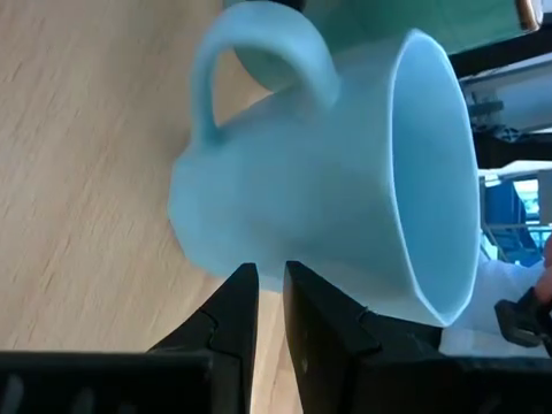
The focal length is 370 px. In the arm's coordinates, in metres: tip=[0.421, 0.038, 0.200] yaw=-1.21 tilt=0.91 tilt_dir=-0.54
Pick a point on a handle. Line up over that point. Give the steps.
Handle: at (260, 24)
Spot straight below the gripper: (153, 275)
Error right in the picture ≈ -0.018 m, after correcting for the viewing angle (in raw pixels, the point is right of the landing spot)
Error up in the picture ≈ 0.067 m
Picture right, in the arm's axes = (cos(yaw), sin(yaw)) = (cos(-1.21), sin(-1.21)) = (0.353, -0.936)
Picture up, in the arm's axes = (-sin(yaw), cos(yaw)) = (0.936, 0.353)
Move = error right × picture right + error up × picture up = -0.018 × (0.353, -0.936) + 0.067 × (0.936, 0.353) = (0.056, 0.040) m
Target = tip + move = (0.421, 0.038) + (0.056, 0.040) = (0.477, 0.078) m
Length of the move = √(0.056² + 0.040²) = 0.069 m
Already lined up (within 0.02 m)? 0.069 ≥ 0.02, so no
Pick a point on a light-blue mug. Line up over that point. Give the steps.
Light-blue mug: at (329, 183)
Spot straight below the gripper: (153, 275)
Error right in the picture ≈ 0.007 m
Error up in the picture ≈ 0.026 m
Picture right, in the arm's axes = (cos(yaw), sin(yaw)) = (cos(-1.21), sin(-1.21)) = (0.353, -0.936)
Picture up, in the arm's axes = (-sin(yaw), cos(yaw)) = (0.936, 0.353)
Move = error right × picture right + error up × picture up = 0.007 × (0.353, -0.936) + 0.026 × (0.936, 0.353) = (0.027, 0.003) m
Target = tip + move = (0.421, 0.038) + (0.027, 0.003) = (0.448, 0.041) m
Length of the move = √(0.027² + 0.003²) = 0.027 m
Already lined up (within 0.02 m)? 0.027 ≥ 0.02, so no
